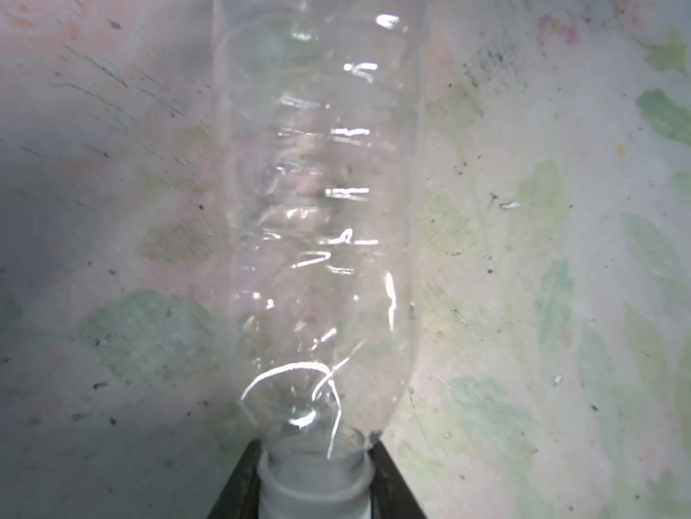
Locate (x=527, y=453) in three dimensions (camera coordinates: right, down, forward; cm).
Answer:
(8.0, 8.0, 13.2)

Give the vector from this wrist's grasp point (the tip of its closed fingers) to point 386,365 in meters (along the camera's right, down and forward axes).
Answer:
(0.028, -0.017, 0.030)

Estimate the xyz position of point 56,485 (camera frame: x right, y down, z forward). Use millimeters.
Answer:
(-94, 68, 78)

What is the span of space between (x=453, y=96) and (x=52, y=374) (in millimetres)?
197

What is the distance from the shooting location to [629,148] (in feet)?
0.604

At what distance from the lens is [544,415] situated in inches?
5.44

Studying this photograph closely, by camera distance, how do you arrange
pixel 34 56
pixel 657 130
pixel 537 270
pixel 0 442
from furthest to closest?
pixel 657 130, pixel 537 270, pixel 34 56, pixel 0 442

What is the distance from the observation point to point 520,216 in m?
0.154

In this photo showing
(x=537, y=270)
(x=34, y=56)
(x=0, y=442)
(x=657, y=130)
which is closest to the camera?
(x=0, y=442)

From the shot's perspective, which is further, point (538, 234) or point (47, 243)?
point (538, 234)

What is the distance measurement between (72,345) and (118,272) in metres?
0.027

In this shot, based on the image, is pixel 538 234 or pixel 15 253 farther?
pixel 538 234

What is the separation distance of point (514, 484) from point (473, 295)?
0.253 feet

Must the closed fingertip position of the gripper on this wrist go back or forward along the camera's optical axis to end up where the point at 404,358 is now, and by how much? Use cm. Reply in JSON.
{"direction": "forward", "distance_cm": 3.3}

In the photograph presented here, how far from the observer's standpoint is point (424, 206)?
13.8cm

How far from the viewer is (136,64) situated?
0.363 ft

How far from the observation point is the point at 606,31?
19.4 centimetres

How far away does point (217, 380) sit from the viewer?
0.099m

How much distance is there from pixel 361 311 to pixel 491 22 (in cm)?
15.8

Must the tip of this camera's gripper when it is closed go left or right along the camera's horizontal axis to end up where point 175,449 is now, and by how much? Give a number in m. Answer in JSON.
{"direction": "left", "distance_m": 0.048}

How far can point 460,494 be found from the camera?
119 millimetres

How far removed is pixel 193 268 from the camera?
103 millimetres

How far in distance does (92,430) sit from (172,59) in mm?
132

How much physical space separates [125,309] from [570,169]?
0.214 m

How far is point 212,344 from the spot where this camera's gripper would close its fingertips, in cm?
4.9

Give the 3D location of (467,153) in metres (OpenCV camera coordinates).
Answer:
(0.056, -0.046, 0.150)
